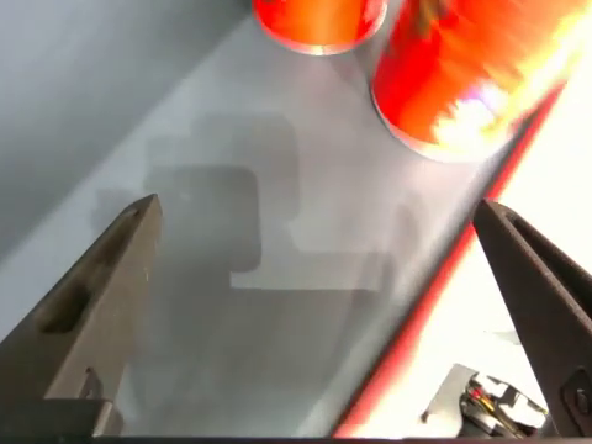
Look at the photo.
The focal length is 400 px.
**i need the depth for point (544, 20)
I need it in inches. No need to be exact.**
4 in

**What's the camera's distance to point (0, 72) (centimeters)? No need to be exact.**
19 cm

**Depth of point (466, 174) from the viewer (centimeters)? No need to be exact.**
18 cm

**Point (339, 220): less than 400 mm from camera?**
yes

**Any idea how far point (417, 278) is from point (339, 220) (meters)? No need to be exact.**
0.04 m

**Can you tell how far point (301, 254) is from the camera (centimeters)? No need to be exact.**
17 cm

